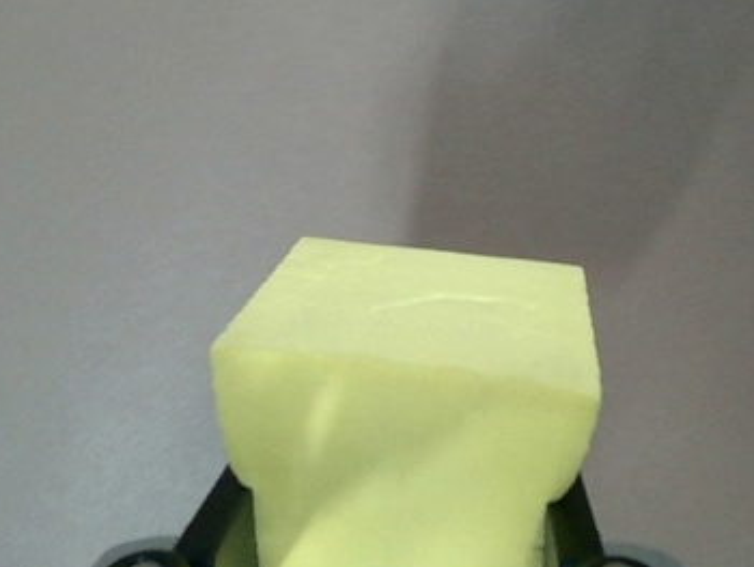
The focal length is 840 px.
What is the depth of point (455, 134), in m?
0.255
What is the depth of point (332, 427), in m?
0.133
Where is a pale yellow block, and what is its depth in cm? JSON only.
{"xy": [408, 391], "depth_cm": 13.0}
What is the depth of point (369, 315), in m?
0.147
